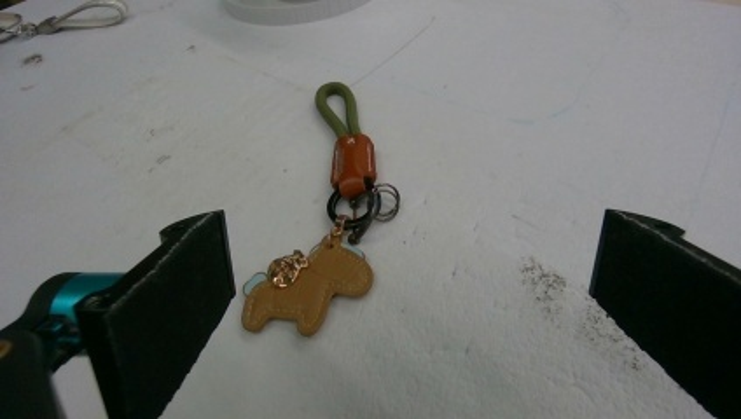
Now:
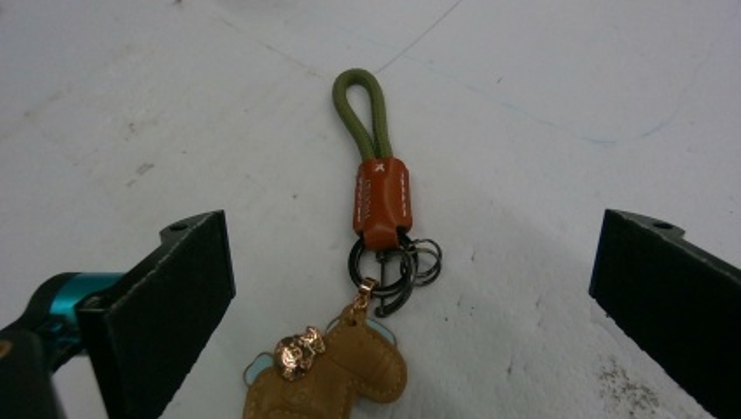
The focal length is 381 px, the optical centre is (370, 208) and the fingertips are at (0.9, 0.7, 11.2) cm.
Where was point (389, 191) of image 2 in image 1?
[358, 156]
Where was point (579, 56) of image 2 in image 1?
[505, 68]
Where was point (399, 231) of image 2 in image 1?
[365, 180]
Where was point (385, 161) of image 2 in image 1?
[355, 136]
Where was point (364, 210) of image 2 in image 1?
[339, 170]
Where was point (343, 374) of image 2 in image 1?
[322, 281]
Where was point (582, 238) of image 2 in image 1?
[509, 183]
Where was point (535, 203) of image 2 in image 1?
[473, 163]
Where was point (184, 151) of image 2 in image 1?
[195, 145]
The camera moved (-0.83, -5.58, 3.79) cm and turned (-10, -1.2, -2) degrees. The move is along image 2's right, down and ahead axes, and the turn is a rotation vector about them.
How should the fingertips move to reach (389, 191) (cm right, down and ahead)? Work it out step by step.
Same point in image 1: (358, 156)
Lens distortion: small
Without the rotation = (358, 156) rotated by (10, 1.2, 2) degrees = (369, 86)
Disparity in y = 86 - 191 = -105 px
Pixels from centre = 86 - 208 = -122 px
Depth = (focal length * move down - pixels from centre * move ahead) / disparity = (381 * (-5.58) - (-122) * 3.79) / (-105) = (-2125.98 - (-462.38)) / (-105) = -1663.6 / (-105) = 15.8 cm
Right of the camera = (x - centre x) * depth / focal length = (389 - 370) * 15.8 / 381 = 0.8 cm
Down from the camera = (y - centre y) * depth / focal length = (191 - 208) * 15.8 / 381 = -0.7 cm
Offset = (right, down, depth) - fingertips = (0.8, -0.7, 15.8) - (0.9, 0.7, 11.2) = (-0.1, -1.4, 4.6) cm
Would the fingertips close on that exact spot? no
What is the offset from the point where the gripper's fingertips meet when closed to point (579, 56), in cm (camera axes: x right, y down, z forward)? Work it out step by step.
Same point in image 1: (505, 68)
Lens distortion: small
Without the rotation = (505, 68) rotated by (10, 1.2, 2) degrees = (533, -9)
Disparity in y = -9 - 56 = -65 px
Pixels from centre = -9 - 208 = -217 px
Depth = (focal length * move down - pixels from centre * move ahead) / disparity = (381 * (-5.58) - (-217) * 3.79) / (-65) = (-2125.98 - (-822.43)) / (-65) = -1303.55 / (-65) = 20.1 cm
Right of the camera ≈ 11.1 cm
Down from the camera ≈ -8.2 cm
Offset = (right, down, depth) - fingertips = (11.1, -8.2, 20.1) - (0.9, 0.7, 11.2) = (10.2, -8.9, 8.9) cm
Would the fingertips close on that exact spot? no
